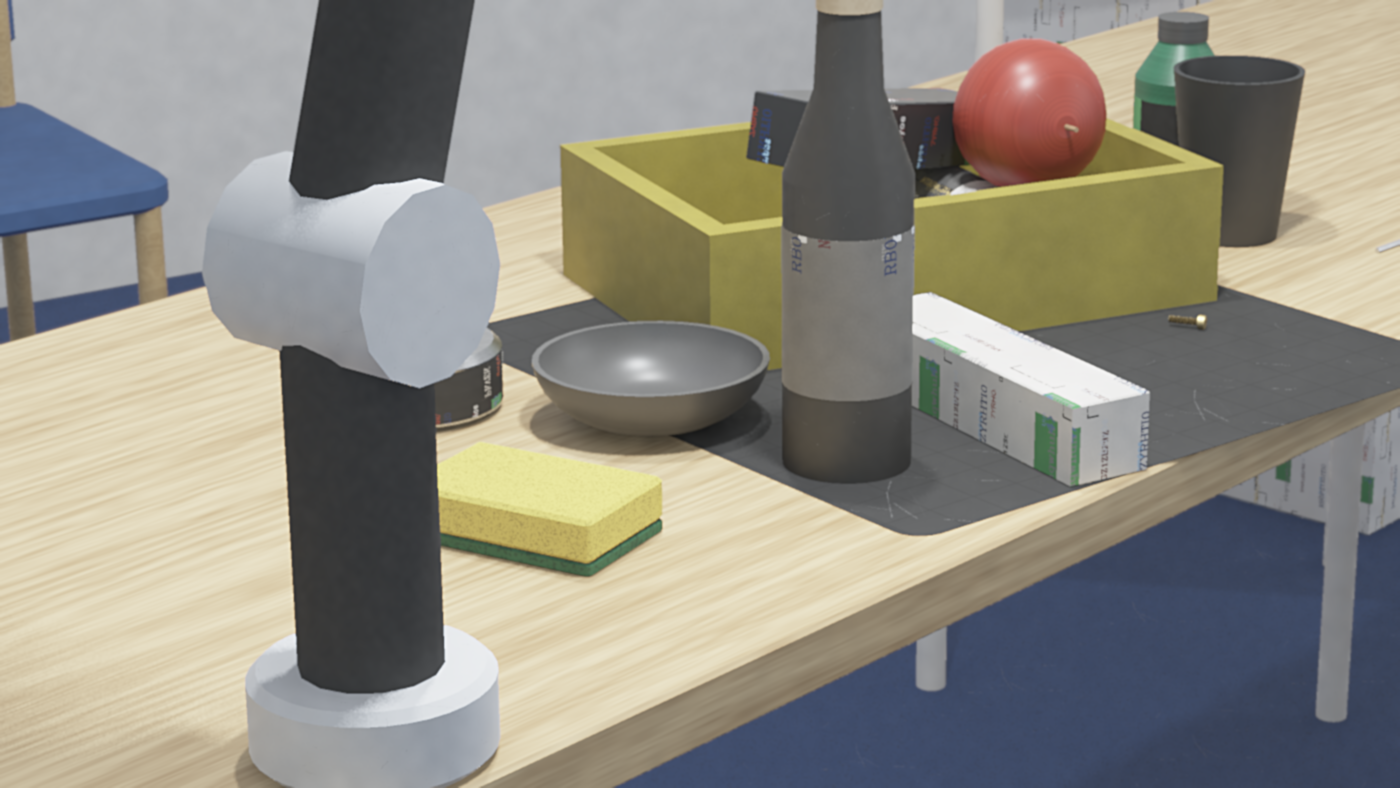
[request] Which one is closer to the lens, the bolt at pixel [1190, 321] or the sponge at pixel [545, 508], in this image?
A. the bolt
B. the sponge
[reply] B
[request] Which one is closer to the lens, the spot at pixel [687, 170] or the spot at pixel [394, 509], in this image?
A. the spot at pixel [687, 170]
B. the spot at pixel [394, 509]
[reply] B
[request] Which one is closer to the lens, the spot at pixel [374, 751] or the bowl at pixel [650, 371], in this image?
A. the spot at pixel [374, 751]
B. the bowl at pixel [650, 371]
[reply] A
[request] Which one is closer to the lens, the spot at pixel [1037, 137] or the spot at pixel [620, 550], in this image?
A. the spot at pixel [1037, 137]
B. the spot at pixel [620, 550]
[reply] B
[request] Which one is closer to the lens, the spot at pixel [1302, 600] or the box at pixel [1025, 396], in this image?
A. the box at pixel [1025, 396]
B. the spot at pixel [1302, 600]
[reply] A
